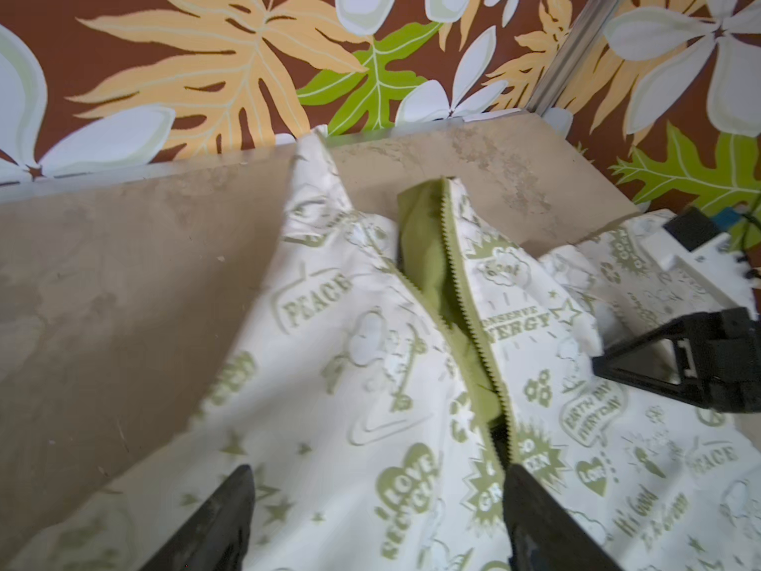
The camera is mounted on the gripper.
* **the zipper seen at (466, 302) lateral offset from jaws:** 6.1 cm right
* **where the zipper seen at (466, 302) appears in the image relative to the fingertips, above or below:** above
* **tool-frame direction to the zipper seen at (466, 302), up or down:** down
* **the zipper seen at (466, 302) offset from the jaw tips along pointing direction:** 14.3 cm
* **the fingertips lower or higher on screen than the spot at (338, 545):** higher
